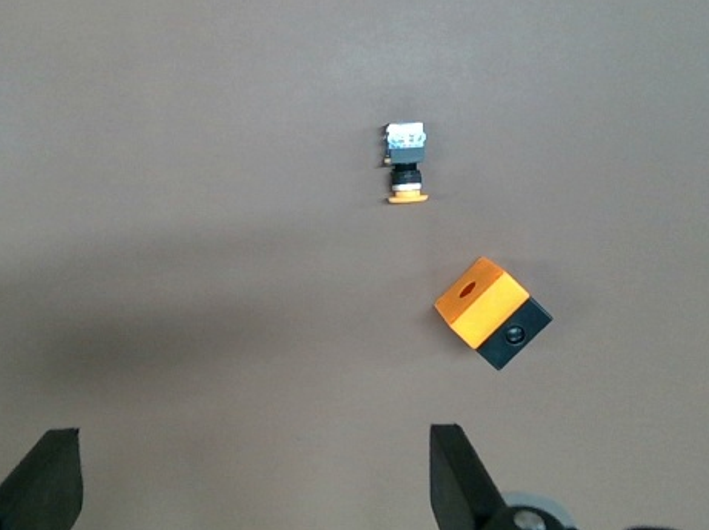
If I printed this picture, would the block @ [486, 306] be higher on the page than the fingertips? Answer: yes
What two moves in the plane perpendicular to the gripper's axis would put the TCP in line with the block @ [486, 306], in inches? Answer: right: 7.5 inches, down: 2.5 inches
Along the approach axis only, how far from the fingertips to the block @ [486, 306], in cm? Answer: 37.5 centimetres
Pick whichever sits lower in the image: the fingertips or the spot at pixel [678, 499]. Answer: the spot at pixel [678, 499]
